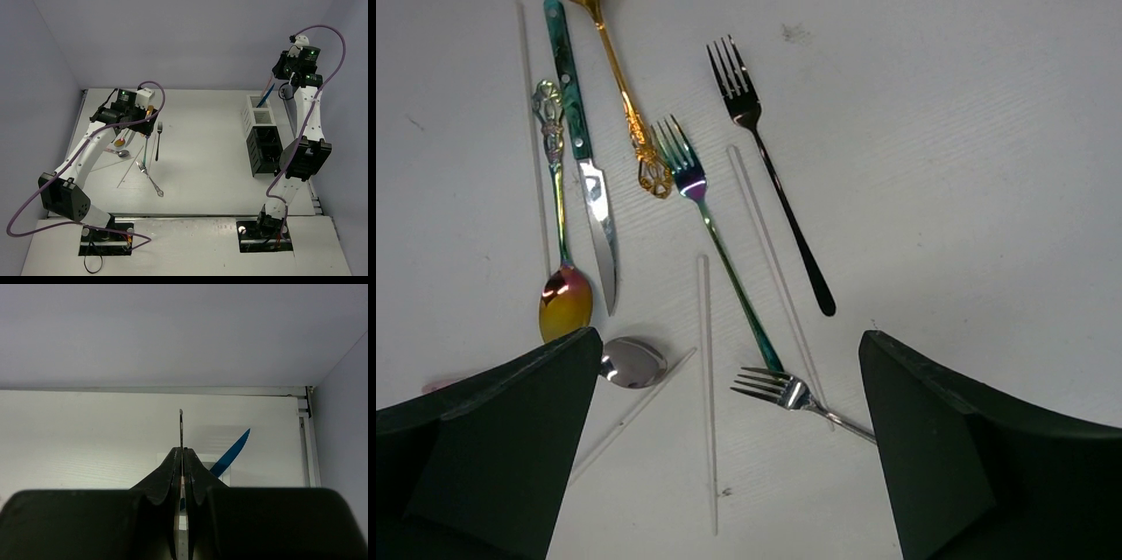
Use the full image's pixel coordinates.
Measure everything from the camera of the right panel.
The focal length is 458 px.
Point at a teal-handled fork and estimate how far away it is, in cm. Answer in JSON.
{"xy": [714, 233], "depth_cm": 34.1}
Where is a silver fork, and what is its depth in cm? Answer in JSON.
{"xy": [784, 391], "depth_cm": 35.7}
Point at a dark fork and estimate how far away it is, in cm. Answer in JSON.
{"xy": [766, 163], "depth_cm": 33.4}
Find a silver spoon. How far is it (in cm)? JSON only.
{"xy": [635, 362], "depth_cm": 34.6}
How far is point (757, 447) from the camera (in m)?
0.367
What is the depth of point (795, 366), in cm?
35.7
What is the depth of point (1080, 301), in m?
0.337
